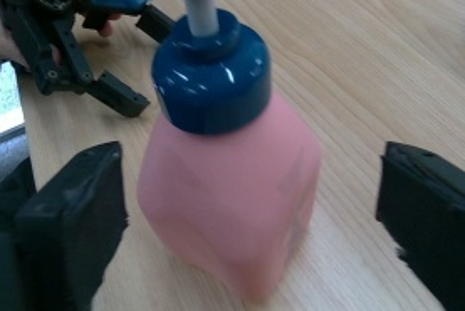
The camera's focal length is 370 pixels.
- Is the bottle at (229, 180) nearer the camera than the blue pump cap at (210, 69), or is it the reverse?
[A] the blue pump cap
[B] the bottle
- [A]
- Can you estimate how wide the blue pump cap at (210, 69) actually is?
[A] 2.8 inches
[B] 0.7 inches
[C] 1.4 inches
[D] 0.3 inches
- [C]
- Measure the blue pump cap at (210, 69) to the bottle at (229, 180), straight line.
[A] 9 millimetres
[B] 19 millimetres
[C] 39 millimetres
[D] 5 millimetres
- [C]
